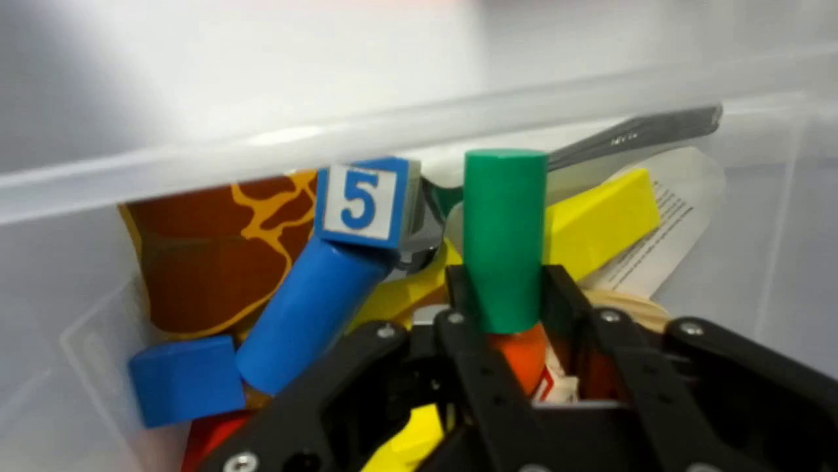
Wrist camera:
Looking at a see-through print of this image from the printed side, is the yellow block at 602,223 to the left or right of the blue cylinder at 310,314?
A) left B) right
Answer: B
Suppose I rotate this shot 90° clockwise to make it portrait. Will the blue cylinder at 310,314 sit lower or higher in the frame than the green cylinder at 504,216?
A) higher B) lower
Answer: A
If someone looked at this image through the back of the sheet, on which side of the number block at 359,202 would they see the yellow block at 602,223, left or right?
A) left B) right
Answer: A
